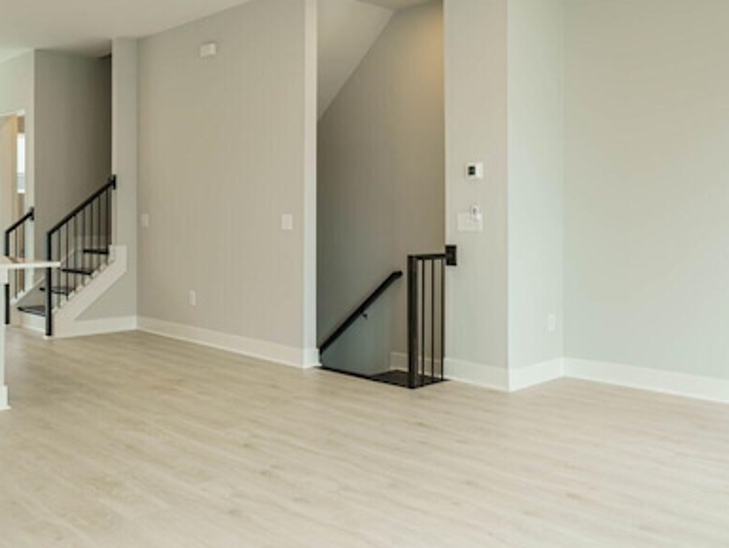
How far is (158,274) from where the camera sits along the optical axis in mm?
7518

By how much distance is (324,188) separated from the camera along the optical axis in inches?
298

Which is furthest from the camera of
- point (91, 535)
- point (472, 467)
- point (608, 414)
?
point (608, 414)

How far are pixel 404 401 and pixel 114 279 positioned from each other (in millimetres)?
4002

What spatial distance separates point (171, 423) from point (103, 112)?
218 inches

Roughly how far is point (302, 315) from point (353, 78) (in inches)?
99.8

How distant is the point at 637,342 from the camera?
5187 mm

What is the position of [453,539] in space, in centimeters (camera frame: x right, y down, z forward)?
(33, 97, 285)

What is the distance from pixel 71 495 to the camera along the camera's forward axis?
10.8 feet

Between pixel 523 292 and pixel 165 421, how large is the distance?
8.13ft

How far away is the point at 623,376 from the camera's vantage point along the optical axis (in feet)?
17.2

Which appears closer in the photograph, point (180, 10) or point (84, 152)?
point (180, 10)

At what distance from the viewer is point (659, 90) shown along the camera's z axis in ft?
16.3

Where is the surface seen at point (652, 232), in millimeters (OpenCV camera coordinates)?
(1941, -286, 5053)

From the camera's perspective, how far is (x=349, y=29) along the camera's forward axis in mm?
6559

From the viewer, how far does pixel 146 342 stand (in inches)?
278

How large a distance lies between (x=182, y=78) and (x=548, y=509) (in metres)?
5.48

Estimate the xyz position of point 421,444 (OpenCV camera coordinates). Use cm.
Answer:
(30, 88, 399)

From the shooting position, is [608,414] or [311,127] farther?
[311,127]

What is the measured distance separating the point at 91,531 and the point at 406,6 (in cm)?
510

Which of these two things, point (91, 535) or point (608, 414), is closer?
point (91, 535)

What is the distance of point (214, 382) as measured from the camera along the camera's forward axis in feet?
17.8

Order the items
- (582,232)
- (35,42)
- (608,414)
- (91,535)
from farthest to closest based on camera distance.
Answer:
(35,42) → (582,232) → (608,414) → (91,535)
